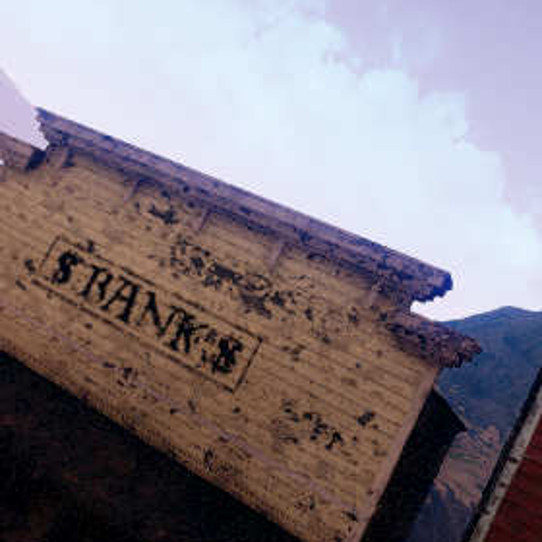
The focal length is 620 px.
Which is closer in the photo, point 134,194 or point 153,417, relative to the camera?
point 153,417

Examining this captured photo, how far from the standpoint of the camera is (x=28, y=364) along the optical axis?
1194cm

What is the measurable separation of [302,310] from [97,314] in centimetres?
402

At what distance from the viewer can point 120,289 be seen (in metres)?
11.8

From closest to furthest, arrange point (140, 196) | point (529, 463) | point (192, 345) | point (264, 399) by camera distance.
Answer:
point (529, 463) < point (264, 399) < point (192, 345) < point (140, 196)

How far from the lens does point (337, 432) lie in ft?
31.7

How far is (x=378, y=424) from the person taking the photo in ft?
31.1

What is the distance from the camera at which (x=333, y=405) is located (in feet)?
32.1

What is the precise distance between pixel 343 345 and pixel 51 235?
6.49 meters

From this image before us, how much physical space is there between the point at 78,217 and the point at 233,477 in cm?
603

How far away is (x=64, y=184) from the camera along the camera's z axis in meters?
12.9

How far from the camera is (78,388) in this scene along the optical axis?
11.4 m

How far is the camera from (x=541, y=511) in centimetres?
851

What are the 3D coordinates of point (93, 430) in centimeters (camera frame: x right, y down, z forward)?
(-293, 268, 1033)

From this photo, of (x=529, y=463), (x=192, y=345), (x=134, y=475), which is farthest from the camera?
(x=192, y=345)

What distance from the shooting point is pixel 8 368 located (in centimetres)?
1152

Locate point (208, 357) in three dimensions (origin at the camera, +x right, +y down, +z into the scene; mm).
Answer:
(-1084, 1524, 10770)

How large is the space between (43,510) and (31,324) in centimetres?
347

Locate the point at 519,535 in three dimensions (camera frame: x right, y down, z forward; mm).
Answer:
(3520, 3753, 8507)

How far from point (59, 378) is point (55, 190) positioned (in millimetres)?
3911

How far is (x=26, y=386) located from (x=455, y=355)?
7366mm

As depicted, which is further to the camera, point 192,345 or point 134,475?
point 192,345
